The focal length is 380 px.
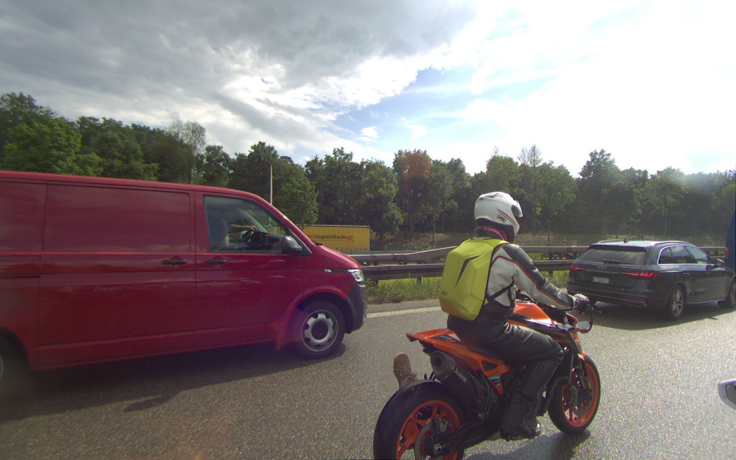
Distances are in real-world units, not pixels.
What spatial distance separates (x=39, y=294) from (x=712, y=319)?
963 cm

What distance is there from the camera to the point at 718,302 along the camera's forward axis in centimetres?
840

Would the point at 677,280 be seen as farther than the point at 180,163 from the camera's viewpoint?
No

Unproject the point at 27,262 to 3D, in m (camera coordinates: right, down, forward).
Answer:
(-2.84, 0.24, 3.12)

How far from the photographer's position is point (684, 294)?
7065 millimetres

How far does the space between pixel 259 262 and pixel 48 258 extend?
176 cm

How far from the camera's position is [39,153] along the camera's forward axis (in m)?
27.2

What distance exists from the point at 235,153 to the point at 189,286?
62.7 metres

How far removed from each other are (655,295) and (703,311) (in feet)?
6.40

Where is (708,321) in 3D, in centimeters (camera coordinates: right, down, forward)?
(597, 151, 668)

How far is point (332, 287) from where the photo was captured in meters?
4.47

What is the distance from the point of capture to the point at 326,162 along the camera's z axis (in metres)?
64.0

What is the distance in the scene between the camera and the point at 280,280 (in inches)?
164

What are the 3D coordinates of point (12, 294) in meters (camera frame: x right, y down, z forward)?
(-2.88, 0.48, 3.04)

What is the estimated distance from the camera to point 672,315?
696cm

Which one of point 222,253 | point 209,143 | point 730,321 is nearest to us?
point 222,253

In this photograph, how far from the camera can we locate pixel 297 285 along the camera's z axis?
4254mm

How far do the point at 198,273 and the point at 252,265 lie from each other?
53 centimetres

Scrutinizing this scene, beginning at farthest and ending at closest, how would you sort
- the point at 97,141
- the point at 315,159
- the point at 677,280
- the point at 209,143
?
the point at 315,159 → the point at 209,143 → the point at 97,141 → the point at 677,280

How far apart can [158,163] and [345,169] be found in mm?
29760

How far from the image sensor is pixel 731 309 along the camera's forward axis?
25.7ft

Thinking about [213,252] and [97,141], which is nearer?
[213,252]

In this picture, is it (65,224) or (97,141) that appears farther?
(97,141)
